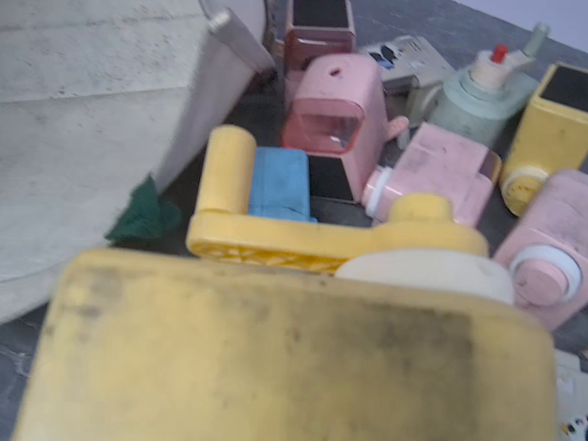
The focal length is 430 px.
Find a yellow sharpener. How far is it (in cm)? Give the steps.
Location: (570, 107)
Edges: (521, 121), (584, 158)
Size in the image = √((584 - 521)² + (158 - 121)²) = 73 px
Physical size ≈ 4.7 cm
Depth = focal length · physical size / size in the image = 430 · 4.7 / 73 = 27.7 cm
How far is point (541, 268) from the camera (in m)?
0.235
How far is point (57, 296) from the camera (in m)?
0.062
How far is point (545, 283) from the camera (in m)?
0.236
